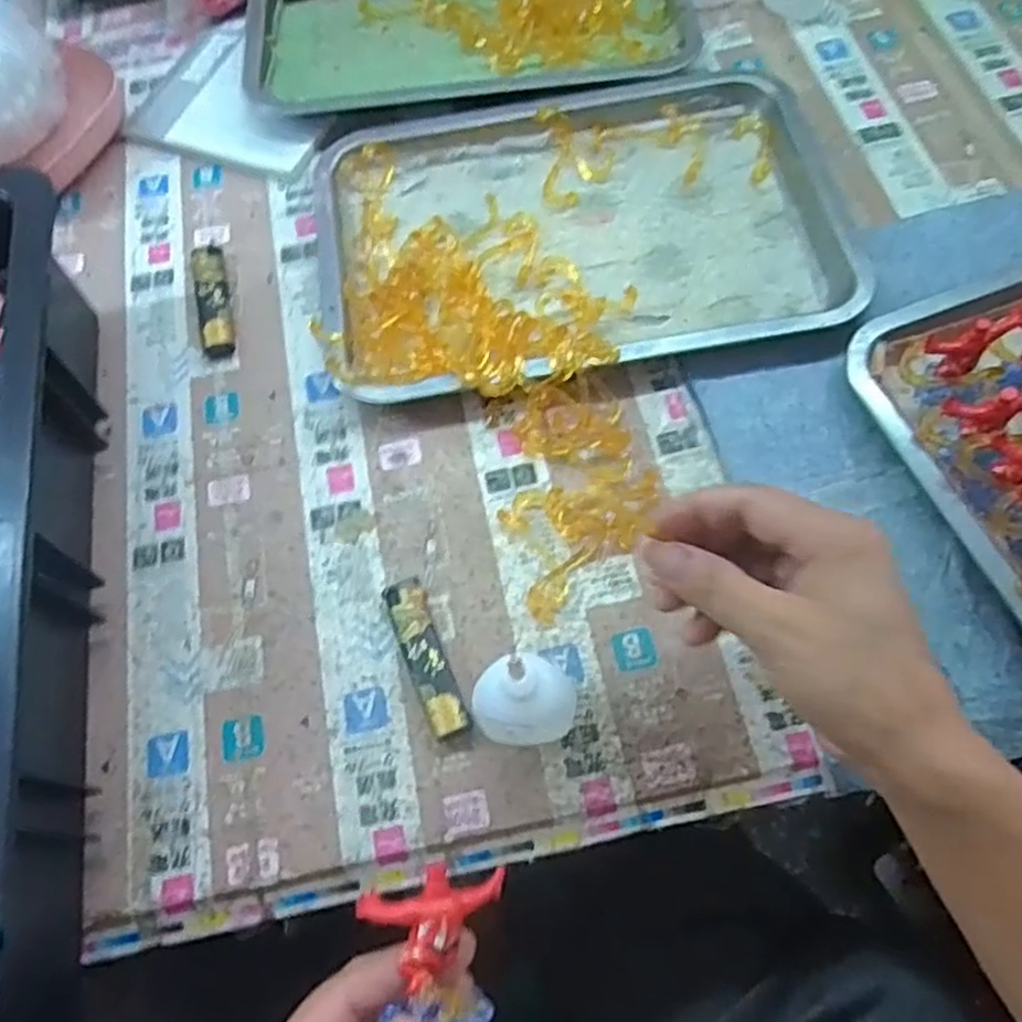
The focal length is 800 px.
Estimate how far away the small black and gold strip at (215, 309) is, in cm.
49.0
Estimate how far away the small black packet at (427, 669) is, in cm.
38.8
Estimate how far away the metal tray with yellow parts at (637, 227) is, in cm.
48.3
